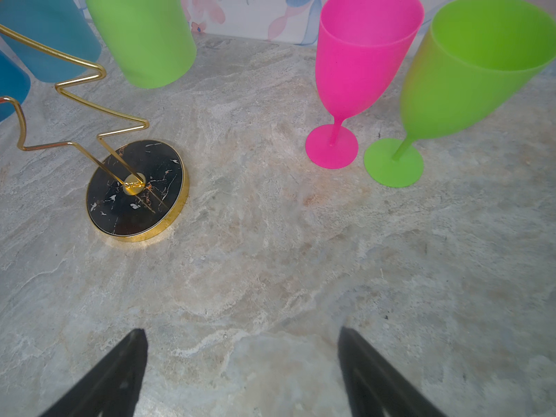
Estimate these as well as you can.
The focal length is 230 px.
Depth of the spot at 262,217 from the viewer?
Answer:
Approximately 32.2 cm.
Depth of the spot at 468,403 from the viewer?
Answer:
Approximately 25.4 cm.
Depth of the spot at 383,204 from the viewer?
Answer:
Approximately 33.1 cm.
